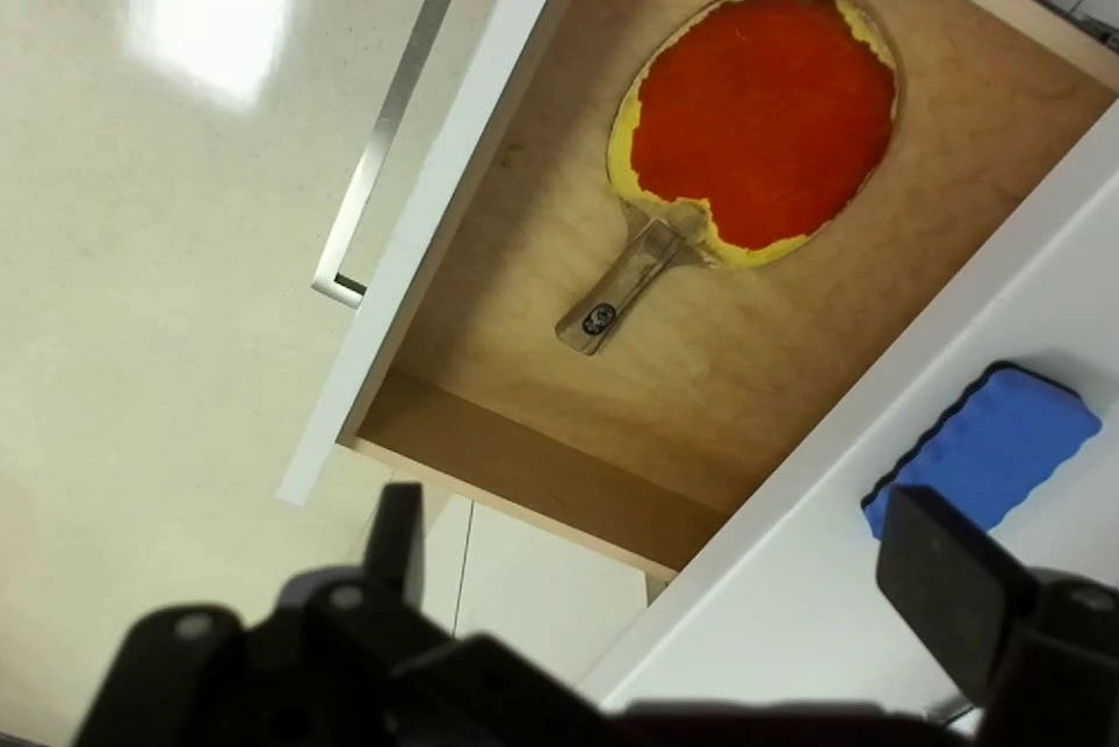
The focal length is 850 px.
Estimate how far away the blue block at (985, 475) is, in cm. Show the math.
Real size: about 5.8 cm
Edge pixels: (935, 422), (1015, 507)
Size in the image = sqrt((1015 - 935)^2 + (507 - 422)^2) = 117 px
Distance from the camera = focal length * real size / size in the image = 850 * 5.8 / 117 = 42.1 cm
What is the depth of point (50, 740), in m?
1.973
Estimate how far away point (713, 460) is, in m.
0.652
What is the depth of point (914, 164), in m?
0.510
